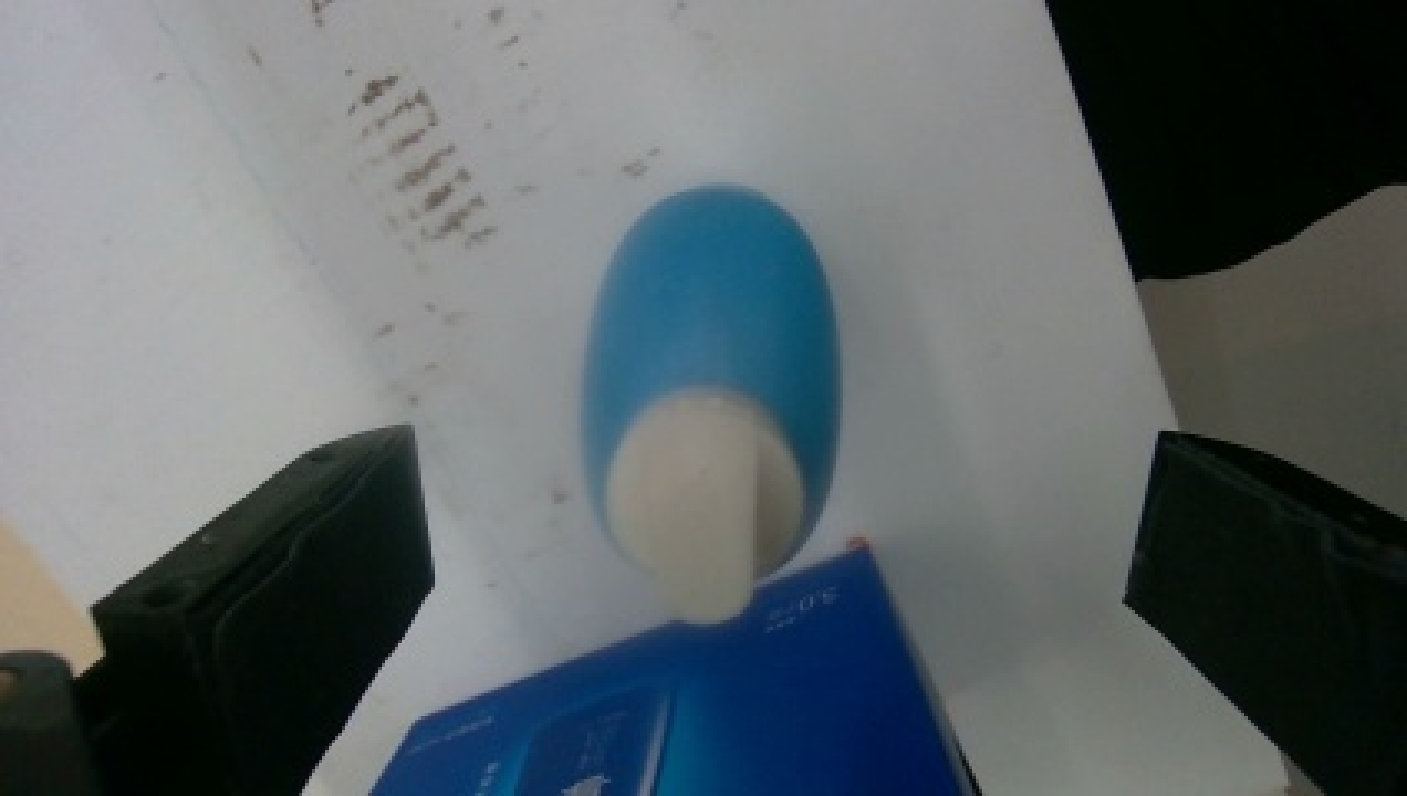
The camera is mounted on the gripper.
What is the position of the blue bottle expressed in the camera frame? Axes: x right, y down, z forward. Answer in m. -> [0.002, 0.001, 0.118]
